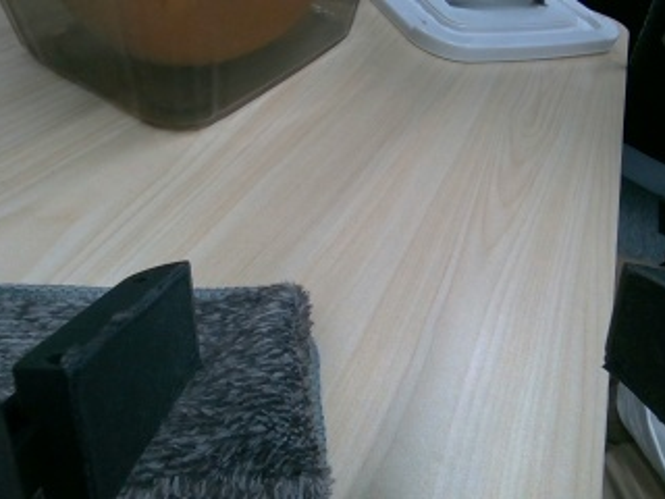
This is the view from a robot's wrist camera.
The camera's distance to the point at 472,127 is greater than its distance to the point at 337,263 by 9.0 centimetres.
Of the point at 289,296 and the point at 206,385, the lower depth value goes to the point at 206,385.
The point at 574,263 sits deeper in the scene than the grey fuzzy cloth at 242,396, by 9.8 centimetres.
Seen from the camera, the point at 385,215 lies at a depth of 23.1 centimetres.
